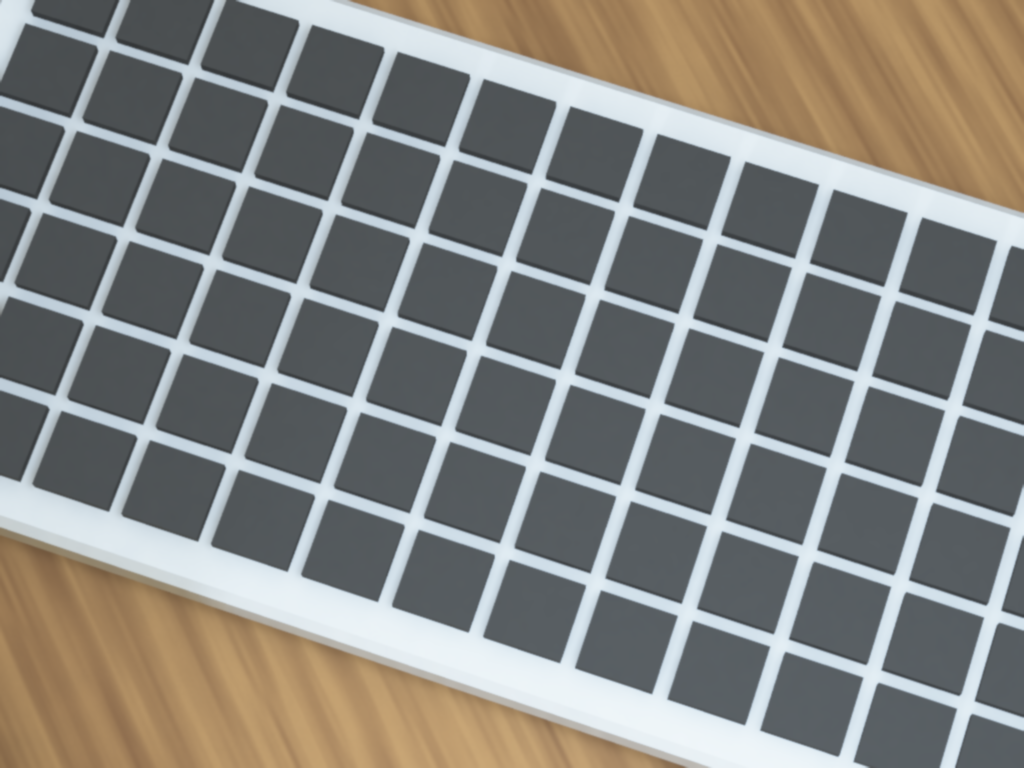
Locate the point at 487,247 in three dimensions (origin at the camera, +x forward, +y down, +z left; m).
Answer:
(0.542, -0.028, 0.005)

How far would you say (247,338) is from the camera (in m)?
0.54

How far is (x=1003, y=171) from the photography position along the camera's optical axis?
565 millimetres

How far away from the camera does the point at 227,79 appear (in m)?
0.56

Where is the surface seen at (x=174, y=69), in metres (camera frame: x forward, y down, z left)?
(0.556, -0.066, 0.071)

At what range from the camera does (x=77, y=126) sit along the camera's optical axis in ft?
1.81

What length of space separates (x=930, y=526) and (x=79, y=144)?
0.19m

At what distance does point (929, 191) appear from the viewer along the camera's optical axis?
54.9 cm

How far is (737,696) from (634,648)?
2.2 centimetres

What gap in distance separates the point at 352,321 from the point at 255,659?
0.07 metres

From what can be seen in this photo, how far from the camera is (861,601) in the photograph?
1.712 feet

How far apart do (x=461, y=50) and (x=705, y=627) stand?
133mm

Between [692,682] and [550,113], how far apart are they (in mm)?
122

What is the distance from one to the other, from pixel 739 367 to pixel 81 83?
149mm

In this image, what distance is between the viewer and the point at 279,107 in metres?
0.55

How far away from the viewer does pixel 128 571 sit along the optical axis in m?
0.53

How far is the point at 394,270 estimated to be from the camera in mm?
541

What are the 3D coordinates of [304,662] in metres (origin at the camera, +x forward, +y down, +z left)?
(0.536, 0.056, 0.042)
